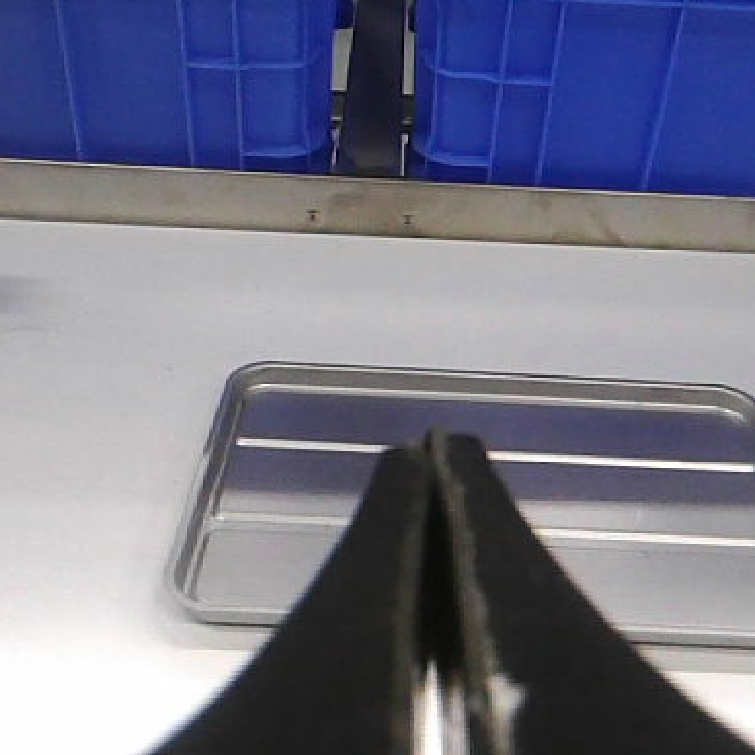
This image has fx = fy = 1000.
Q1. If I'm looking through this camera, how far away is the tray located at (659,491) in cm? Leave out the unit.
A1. 39

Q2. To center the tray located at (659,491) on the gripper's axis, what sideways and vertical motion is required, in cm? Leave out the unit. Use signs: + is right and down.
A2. 9, 16

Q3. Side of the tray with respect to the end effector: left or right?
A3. right

